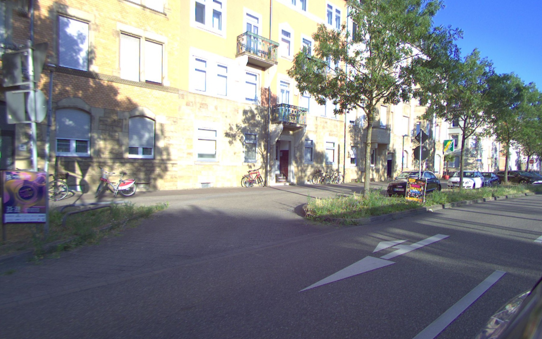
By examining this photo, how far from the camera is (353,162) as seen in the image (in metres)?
27.1

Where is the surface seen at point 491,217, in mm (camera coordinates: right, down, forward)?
(6835, 1420, 9510)

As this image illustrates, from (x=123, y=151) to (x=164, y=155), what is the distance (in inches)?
75.6

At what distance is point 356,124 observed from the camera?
26660 millimetres

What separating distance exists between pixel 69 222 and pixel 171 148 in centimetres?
947

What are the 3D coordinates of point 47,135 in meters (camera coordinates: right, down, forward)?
(-8.89, -1.30, 11.53)

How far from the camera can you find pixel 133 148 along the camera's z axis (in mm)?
14082

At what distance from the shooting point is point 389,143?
2916cm

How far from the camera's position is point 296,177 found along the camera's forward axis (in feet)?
70.8

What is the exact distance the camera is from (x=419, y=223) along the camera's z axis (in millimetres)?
8283

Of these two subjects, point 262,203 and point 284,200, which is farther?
point 284,200

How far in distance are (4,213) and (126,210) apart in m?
3.39

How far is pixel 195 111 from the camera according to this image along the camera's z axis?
16.0m

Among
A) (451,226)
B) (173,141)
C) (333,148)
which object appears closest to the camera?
(451,226)

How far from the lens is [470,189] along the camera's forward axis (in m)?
18.7

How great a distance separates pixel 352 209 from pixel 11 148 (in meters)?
12.7

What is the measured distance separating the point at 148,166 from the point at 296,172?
421 inches

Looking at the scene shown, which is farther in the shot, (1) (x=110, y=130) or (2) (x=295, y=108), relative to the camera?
(2) (x=295, y=108)

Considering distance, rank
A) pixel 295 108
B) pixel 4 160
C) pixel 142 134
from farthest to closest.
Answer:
pixel 295 108 > pixel 142 134 > pixel 4 160

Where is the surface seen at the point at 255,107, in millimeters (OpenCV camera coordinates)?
(-1011, -3771, 18717)

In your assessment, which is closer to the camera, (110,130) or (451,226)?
(451,226)

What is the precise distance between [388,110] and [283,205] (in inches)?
834

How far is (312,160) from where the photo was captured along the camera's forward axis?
895 inches
